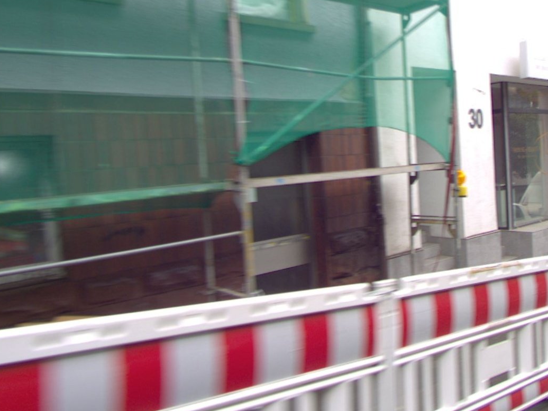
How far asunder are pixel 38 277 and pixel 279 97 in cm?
292

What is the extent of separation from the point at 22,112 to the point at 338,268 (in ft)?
12.6

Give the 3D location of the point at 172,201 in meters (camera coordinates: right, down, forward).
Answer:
(-0.86, -0.03, 4.59)

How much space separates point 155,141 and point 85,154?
0.63 m

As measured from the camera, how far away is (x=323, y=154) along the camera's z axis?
6.36 meters

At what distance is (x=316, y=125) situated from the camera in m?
5.88

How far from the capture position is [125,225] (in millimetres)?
4961

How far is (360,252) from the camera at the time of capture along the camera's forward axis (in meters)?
6.71

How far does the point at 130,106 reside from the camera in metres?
4.81

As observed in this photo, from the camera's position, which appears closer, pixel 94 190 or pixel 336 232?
pixel 94 190

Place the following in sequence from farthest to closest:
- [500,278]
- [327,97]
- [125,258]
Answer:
[500,278] → [327,97] → [125,258]

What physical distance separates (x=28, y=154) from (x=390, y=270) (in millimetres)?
4463

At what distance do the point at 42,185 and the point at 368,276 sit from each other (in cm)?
395

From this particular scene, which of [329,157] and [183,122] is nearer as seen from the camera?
[183,122]

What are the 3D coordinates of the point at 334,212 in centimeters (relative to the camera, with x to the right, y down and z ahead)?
(75, 8, 648)

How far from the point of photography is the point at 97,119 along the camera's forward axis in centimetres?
463

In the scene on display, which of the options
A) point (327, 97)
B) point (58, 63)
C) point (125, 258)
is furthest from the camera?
point (327, 97)

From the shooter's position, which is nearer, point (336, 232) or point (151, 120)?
point (151, 120)

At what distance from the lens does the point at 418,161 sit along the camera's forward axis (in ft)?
23.4

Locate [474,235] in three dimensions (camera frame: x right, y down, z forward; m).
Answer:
(3.20, 0.46, 8.13)

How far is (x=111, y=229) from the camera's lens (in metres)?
4.91

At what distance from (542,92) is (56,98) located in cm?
942

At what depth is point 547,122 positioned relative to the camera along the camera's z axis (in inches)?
432
